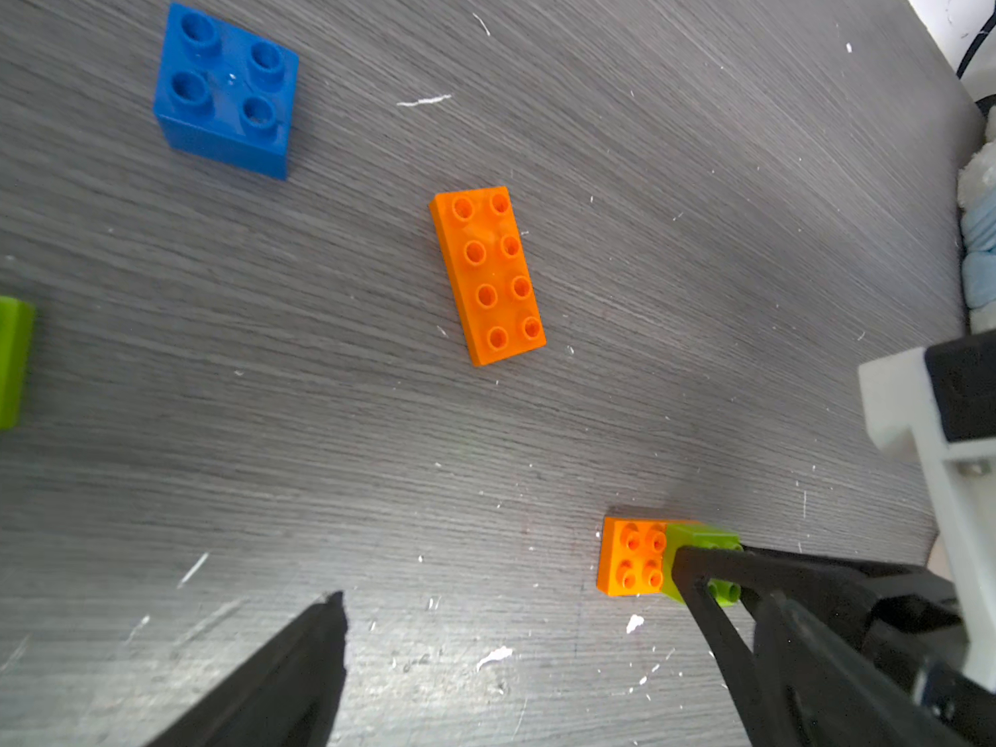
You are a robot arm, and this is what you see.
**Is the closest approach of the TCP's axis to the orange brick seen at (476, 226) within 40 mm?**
No

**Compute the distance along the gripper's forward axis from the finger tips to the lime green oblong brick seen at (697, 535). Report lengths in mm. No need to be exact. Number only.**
86

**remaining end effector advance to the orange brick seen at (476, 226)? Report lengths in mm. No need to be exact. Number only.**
120

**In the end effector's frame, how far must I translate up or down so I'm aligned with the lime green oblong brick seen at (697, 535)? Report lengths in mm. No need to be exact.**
down 61

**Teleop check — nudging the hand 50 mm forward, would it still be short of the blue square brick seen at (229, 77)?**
Yes

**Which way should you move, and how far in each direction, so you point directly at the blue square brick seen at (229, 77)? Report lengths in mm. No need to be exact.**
left 90 and up 103

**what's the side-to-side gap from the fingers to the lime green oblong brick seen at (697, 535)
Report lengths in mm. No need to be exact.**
right 70

